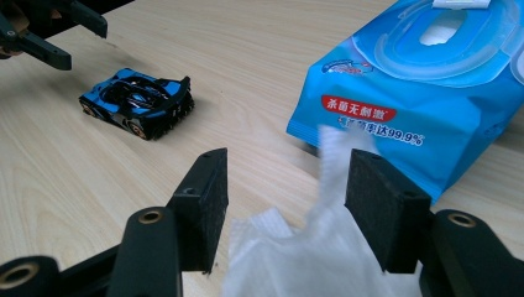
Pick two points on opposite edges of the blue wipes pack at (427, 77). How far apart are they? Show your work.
True span ≈ 13.1 cm
Edge pixels: (347, 39), (511, 118)
Span in pixels = √((511 - 347)² + (118 - 39)²) = 182 px
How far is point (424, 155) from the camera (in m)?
0.150
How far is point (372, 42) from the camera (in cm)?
21.5
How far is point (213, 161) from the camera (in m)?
0.092
